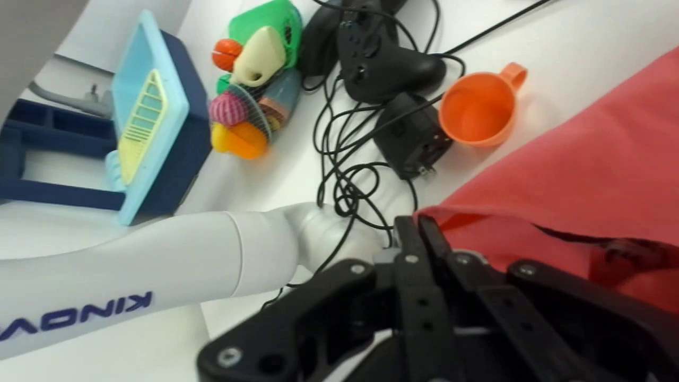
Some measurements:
Input: Which is nearer to the camera, would you say: the controller at 382,64 or the surface at 349,260?
Output: The surface at 349,260
Input: Guess how far the orange cup at 477,112 is from the lens. (Unit: metres)
Output: Around 0.333m
Input: depth from camera for the surface at 381,143
(Unit: metres)
Output: Around 0.370m
